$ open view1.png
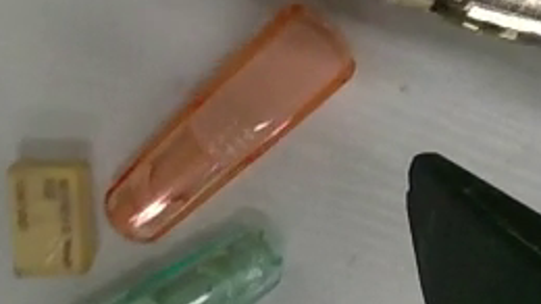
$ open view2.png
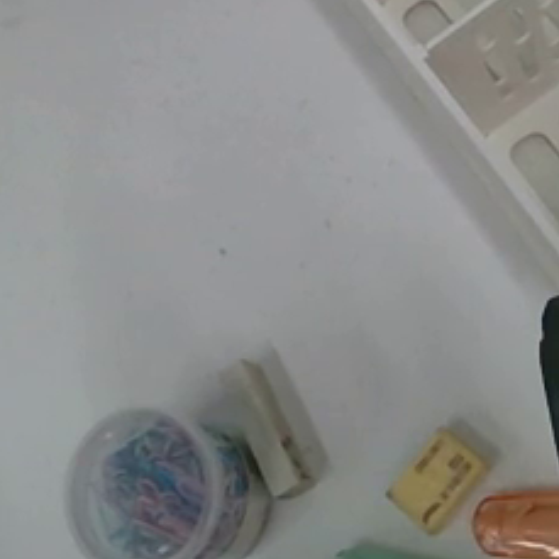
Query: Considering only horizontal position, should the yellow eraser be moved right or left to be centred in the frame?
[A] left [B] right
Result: A
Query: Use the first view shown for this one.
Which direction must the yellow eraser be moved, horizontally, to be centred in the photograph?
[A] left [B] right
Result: B
